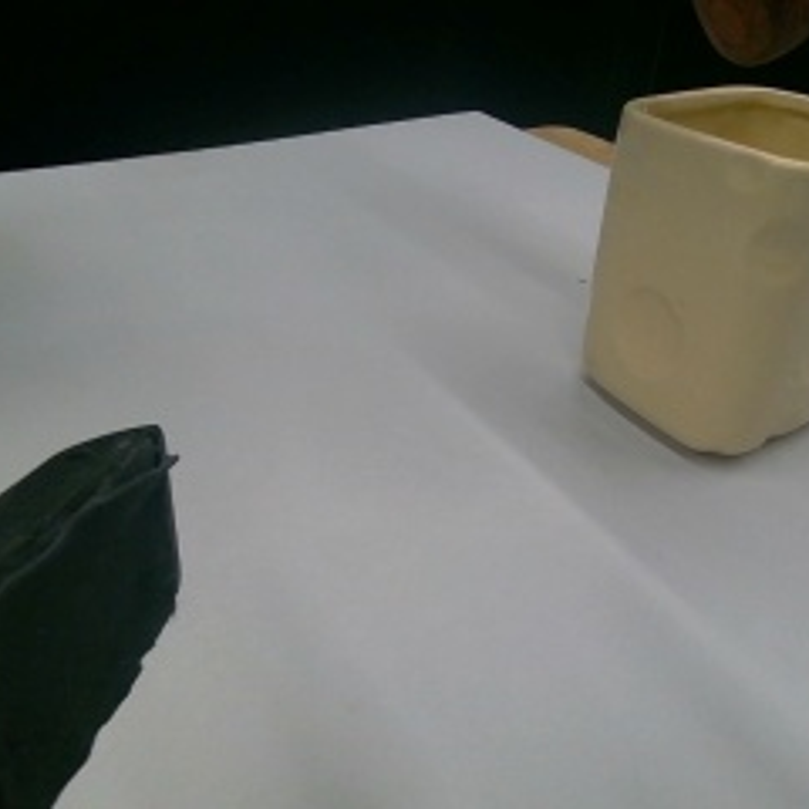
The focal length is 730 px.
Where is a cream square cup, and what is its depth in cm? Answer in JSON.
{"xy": [770, 180], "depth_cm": 20.4}
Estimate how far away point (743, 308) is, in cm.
22.4
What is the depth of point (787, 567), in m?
0.226
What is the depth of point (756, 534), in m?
0.237
